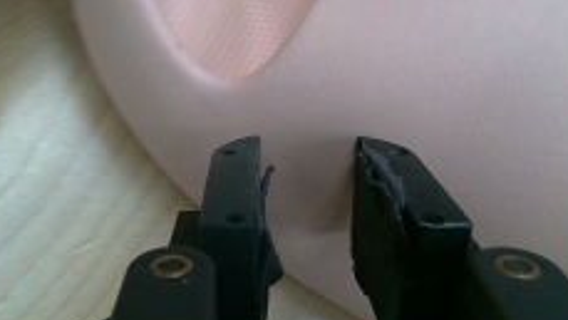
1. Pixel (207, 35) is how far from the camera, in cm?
It's about 13.7 cm away.
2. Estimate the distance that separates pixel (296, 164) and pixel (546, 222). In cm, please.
That's roughly 4.7 cm.
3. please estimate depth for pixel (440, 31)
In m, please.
The camera is 0.098 m from pixel (440, 31).
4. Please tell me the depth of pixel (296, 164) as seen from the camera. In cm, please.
The camera is 10.9 cm from pixel (296, 164).
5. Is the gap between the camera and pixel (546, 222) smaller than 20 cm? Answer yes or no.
Yes
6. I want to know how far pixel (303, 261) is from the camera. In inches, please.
Roughly 5.0 in from the viewpoint.
